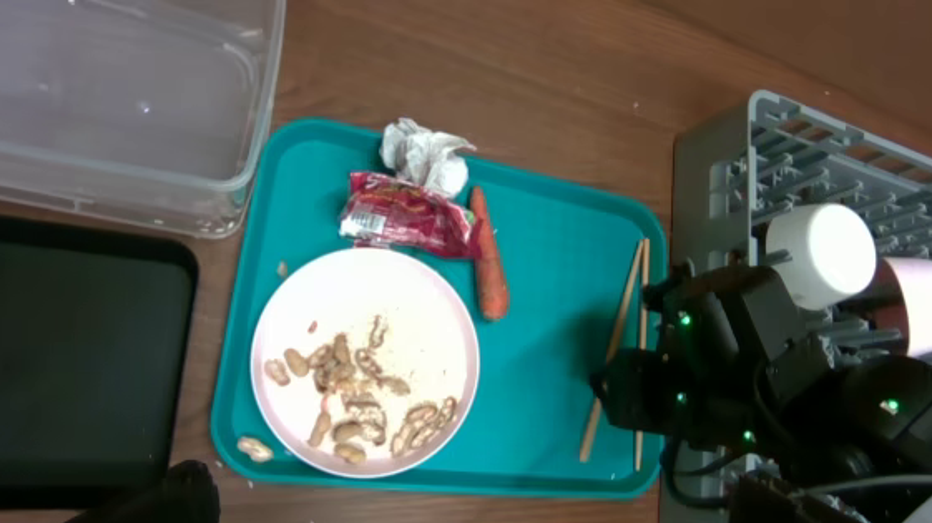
Is 27 cm more than the distance from the fingertips to the black tray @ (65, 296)? True or false? false
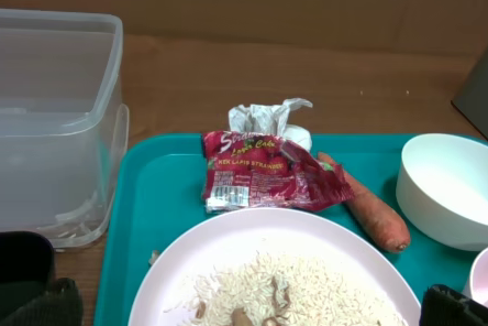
Is 34 cm more than the distance from the fingertips to the white plate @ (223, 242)? True or false? true
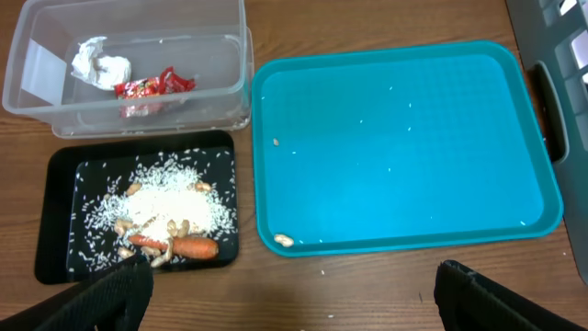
Is 20 cm more than the distance from the fingertips to the teal tray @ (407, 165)? True or false? false
